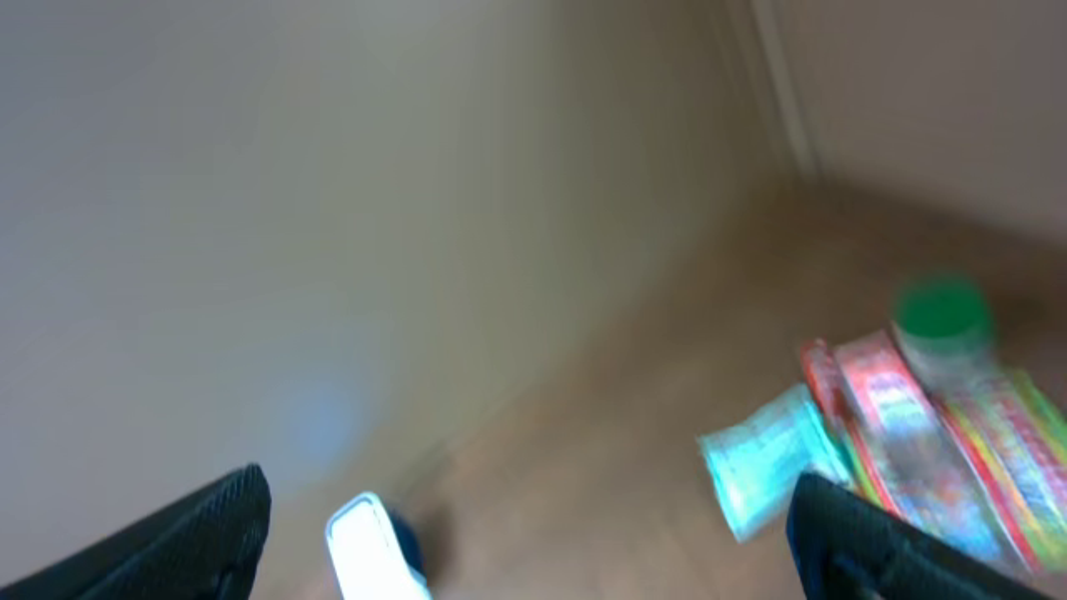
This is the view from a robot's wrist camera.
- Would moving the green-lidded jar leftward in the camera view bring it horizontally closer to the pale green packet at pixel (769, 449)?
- yes
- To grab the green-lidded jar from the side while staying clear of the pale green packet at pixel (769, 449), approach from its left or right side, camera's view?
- right
